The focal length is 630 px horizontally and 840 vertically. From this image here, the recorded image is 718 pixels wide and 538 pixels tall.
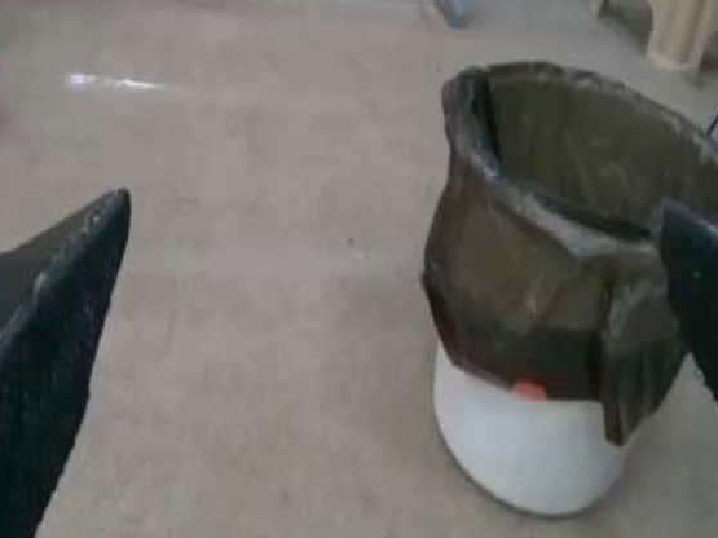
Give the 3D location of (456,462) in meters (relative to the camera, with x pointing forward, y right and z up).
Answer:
(0.640, 0.094, -0.141)

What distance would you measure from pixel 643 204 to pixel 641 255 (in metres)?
0.23

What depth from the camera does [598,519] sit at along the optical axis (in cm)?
61.2

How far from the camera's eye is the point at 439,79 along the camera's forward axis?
128.2 cm

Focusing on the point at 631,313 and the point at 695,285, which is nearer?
the point at 695,285

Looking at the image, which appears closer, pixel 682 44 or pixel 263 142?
pixel 263 142

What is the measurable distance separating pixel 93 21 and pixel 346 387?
2.973 feet

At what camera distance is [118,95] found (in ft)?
3.46

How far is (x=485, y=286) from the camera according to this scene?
1.779 ft

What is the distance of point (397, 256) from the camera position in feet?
2.86

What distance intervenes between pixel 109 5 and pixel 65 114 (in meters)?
0.41

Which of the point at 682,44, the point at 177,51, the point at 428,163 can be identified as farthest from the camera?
the point at 682,44

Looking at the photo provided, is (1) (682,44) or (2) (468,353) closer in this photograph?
(2) (468,353)

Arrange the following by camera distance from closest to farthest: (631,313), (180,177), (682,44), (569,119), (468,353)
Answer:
(631,313) → (468,353) → (569,119) → (180,177) → (682,44)

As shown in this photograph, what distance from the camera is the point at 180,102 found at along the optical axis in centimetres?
107.2

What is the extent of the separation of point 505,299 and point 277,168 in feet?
1.75

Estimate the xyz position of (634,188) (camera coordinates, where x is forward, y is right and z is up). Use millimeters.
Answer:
(658, 278, 62)

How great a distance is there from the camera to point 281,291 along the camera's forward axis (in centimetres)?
78.4

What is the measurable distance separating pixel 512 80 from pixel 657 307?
235mm

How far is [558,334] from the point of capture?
499mm

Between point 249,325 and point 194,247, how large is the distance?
0.452ft

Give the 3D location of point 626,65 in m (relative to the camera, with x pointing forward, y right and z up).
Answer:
(1.473, 0.611, 0.352)

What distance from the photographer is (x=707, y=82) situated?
1.46 meters
